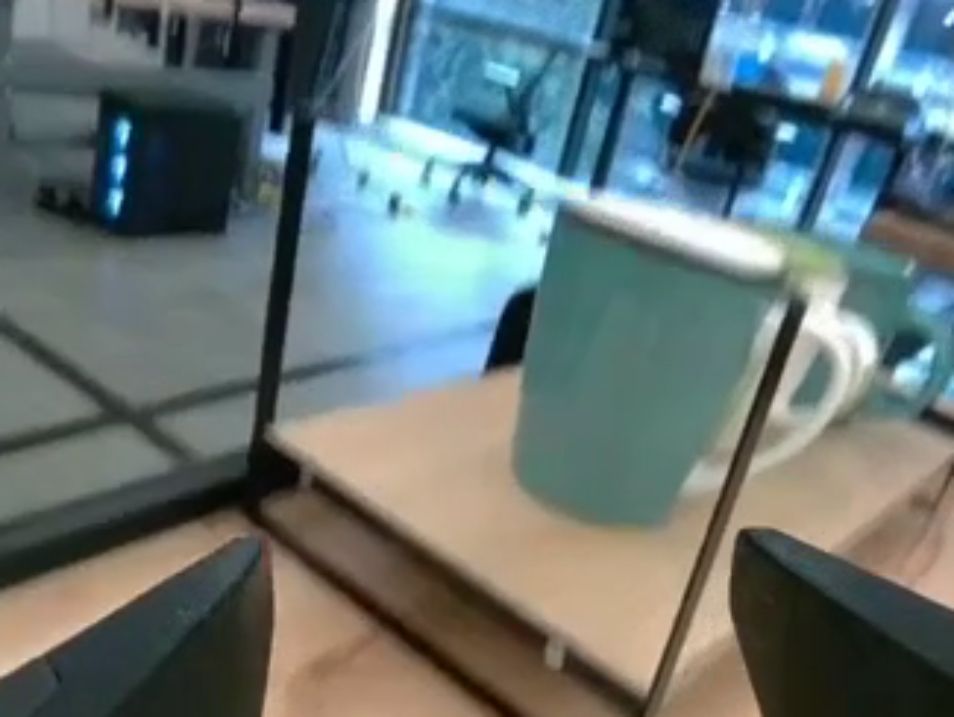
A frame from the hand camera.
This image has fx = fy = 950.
| approach-axis distance from the jaw tips to the white mug near 846,362 | 9.9 inches |
| required lateral move for the white mug near 846,362 | right |
